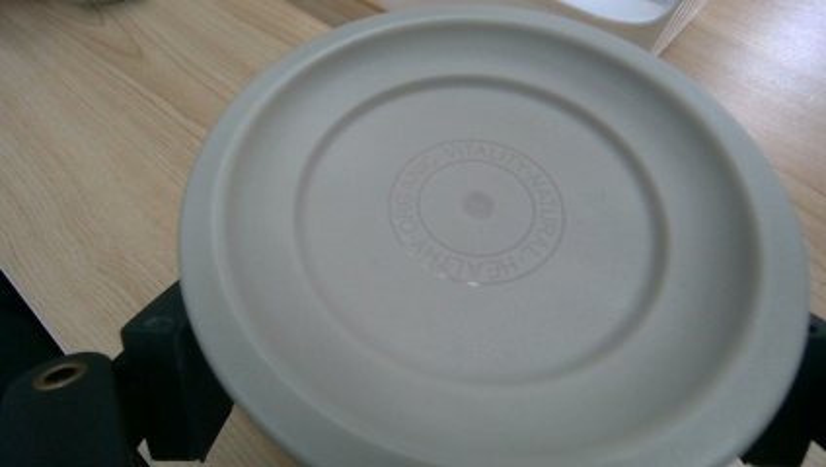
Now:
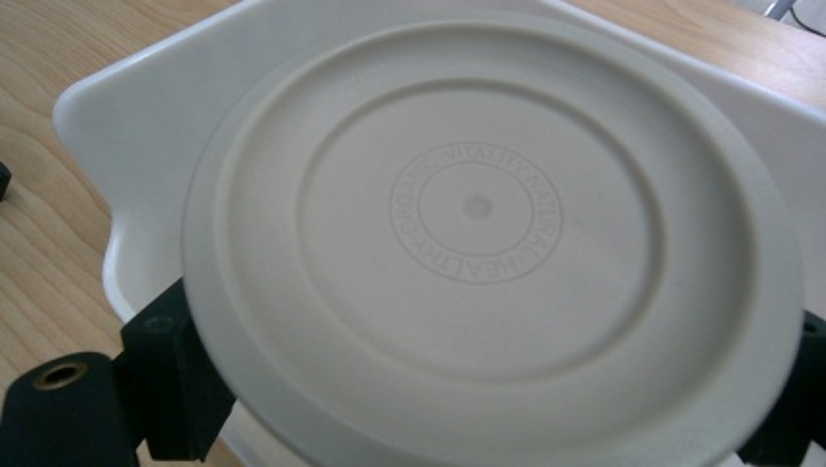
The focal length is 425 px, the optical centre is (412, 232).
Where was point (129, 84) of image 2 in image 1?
out of view
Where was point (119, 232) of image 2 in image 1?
out of view
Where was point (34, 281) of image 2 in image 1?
out of view
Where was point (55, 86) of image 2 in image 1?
out of view
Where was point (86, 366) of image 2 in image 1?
on the gripper
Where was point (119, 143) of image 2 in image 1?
out of view
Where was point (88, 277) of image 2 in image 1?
out of view
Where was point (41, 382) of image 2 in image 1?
on the gripper
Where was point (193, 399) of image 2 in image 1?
on the gripper
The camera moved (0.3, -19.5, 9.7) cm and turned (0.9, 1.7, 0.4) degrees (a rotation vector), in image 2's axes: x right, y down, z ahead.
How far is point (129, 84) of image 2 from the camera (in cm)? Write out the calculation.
In image 1: out of view, so can't triangulate
Depth by eye: about 10.8 cm
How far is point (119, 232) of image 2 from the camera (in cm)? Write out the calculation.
In image 1: out of view, so can't triangulate
Depth by eye: about 12.2 cm
